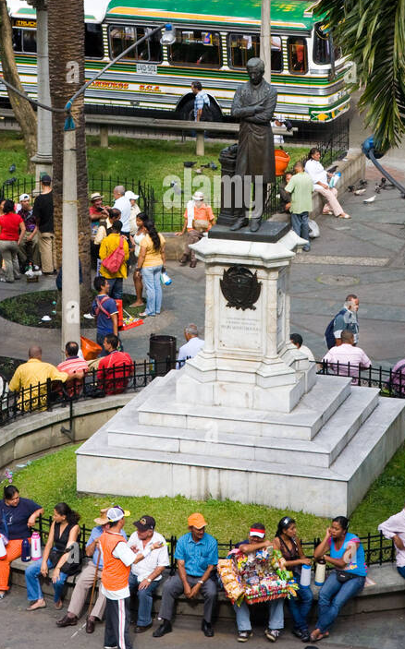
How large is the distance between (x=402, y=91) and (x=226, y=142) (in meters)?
21.5

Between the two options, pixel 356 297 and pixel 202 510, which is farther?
pixel 356 297

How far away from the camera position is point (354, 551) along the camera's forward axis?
16.0 meters

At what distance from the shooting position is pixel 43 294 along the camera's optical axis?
26.5 meters

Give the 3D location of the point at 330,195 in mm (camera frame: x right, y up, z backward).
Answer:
(2313, 2337, -30845)

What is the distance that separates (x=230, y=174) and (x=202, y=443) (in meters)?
3.00

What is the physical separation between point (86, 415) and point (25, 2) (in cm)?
1653

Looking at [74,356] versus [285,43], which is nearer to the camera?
[74,356]

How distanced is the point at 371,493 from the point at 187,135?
1793 centimetres

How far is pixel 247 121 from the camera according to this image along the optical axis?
18.9 metres

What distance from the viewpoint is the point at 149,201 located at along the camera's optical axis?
1206 inches

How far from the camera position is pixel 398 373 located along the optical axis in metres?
20.5

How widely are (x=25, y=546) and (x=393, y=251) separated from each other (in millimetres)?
13700

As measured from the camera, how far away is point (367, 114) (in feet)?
45.9

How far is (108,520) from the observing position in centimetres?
1574

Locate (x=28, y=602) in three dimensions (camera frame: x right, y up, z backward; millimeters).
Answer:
(-1685, -2687, -16734)

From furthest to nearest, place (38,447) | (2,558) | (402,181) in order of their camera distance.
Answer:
(402,181) → (38,447) → (2,558)

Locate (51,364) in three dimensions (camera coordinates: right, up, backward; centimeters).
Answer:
(-203, -53, -2312)

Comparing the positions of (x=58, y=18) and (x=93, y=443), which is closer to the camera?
(x=93, y=443)

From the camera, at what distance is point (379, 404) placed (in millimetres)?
19875

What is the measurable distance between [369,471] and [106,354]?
13.6ft

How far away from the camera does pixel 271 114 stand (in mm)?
19025

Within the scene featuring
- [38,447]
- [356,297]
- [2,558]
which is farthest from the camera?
[356,297]
